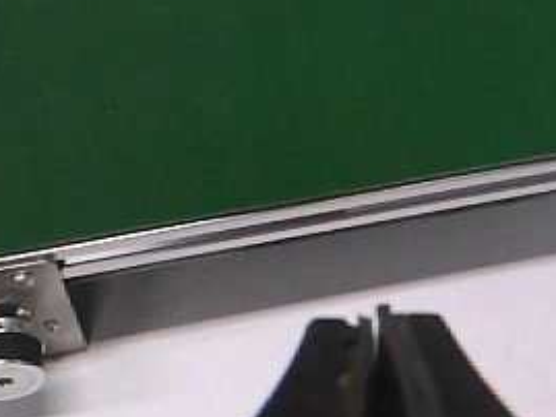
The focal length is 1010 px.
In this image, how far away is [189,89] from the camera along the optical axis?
0.401m

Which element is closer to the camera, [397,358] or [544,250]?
[397,358]

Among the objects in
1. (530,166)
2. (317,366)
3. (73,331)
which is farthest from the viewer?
(73,331)

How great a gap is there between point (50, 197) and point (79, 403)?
0.276ft

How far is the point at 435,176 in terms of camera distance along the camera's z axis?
37.0 cm

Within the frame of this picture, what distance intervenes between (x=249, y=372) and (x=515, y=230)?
0.429 feet

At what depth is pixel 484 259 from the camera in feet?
1.410

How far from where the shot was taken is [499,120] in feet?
1.253

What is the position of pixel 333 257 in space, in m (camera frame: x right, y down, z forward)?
(0.024, 0.021, 0.435)

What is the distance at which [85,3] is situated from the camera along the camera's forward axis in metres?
0.431

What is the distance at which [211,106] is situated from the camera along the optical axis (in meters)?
0.395

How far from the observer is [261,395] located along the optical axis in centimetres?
40.2

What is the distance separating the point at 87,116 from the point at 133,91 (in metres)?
0.020

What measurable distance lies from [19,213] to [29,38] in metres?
0.087

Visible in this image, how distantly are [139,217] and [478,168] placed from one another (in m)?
0.124

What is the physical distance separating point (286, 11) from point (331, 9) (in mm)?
19

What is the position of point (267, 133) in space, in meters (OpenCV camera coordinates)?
(-0.004, -0.029, 0.386)

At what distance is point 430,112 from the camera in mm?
387

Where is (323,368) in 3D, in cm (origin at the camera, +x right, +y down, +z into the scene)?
(0.5, 1.7, 10.6)

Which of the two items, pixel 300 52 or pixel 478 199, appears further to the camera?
pixel 300 52

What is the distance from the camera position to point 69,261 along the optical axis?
371 mm

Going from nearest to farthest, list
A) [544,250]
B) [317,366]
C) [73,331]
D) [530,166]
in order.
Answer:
1. [317,366]
2. [530,166]
3. [73,331]
4. [544,250]

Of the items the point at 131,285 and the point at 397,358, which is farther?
the point at 131,285
